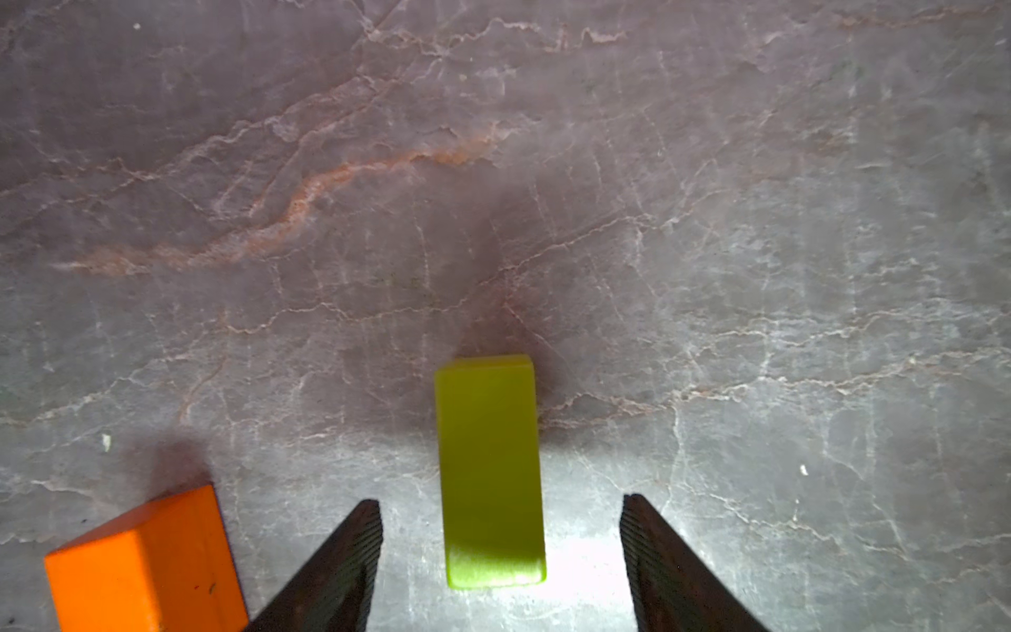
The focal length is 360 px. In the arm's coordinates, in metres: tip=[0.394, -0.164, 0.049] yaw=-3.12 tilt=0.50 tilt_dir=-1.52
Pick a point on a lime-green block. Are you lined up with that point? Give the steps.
Lime-green block: pixel (489, 470)
Spot straight below the gripper: (502, 492)
Offset right in the picture ≈ -0.004 m
Offset up in the picture ≈ 0.007 m
Picture right, in the arm's axes = (cos(yaw), sin(yaw)) = (cos(-3.12), sin(-3.12)) = (-1.000, -0.022)
Picture up, in the arm's axes = (-sin(yaw), cos(yaw)) = (0.022, -1.000)
Move = offset right · picture right + offset up · picture up = -0.004 · (-1.000, -0.022) + 0.007 · (0.022, -1.000) = (0.004, -0.007) m
Target = tip + move = (0.394, -0.164) + (0.004, -0.007) = (0.398, -0.171) m
Distance to move = √(0.004² + (-0.007)²) = 0.008 m
Lined up (within 0.02 m)? 0.008 < 0.02, so yes
